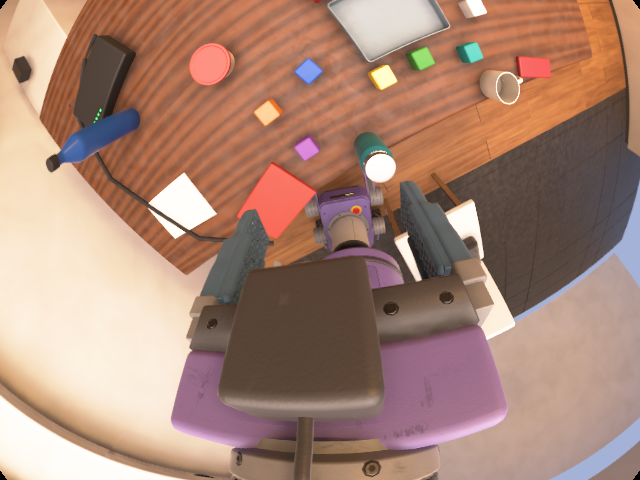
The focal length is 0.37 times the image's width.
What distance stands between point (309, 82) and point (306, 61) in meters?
0.05

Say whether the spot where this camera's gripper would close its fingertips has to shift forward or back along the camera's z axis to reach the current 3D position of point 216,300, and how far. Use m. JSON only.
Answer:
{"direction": "back", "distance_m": 0.059}

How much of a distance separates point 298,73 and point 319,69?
0.140 ft

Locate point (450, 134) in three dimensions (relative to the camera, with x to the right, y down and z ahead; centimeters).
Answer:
(76.7, -62.0, 115.8)

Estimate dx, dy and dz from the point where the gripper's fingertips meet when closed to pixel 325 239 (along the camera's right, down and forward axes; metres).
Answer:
(0.022, 0.016, 1.076)

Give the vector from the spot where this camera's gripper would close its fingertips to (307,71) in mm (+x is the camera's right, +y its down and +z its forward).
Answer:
(-31, -317, 234)

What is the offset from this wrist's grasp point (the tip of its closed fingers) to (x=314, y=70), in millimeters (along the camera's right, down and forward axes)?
(-17, -319, 233)

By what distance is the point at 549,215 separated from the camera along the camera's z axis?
1.48m

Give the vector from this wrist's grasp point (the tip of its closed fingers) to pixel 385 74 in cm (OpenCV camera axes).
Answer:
(12.7, -31.8, 23.3)

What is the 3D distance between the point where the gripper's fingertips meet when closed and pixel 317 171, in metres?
0.46

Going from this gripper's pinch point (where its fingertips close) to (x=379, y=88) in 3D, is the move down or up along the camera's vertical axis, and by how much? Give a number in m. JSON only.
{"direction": "up", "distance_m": 0.295}

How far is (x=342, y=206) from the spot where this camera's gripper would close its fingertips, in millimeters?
896

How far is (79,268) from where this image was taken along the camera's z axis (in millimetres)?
699

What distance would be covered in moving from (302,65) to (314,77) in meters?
0.04

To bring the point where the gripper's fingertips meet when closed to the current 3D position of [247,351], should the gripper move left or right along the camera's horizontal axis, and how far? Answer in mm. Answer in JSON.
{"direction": "left", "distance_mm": 21}

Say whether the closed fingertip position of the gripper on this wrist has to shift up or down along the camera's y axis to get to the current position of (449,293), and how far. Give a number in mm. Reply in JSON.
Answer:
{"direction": "down", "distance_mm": 35}

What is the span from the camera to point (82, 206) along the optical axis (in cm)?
79.2

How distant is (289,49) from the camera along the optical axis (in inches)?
15.38

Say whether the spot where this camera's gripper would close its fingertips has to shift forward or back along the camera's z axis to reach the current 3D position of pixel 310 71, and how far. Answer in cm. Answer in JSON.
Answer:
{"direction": "forward", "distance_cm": 23.5}

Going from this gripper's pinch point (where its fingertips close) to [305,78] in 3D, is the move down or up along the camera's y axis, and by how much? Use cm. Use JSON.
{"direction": "up", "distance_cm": 30.6}
